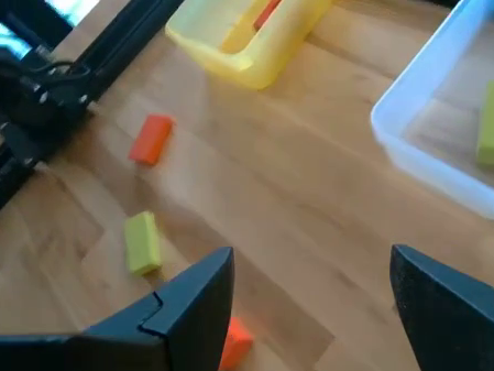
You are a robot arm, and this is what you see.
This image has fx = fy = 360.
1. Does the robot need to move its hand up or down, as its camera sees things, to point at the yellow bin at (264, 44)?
Up
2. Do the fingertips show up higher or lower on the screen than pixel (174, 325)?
Higher
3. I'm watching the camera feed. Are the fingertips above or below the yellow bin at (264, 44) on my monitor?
Below
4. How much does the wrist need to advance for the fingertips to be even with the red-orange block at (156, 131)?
32.9 cm
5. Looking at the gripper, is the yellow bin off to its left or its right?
Left
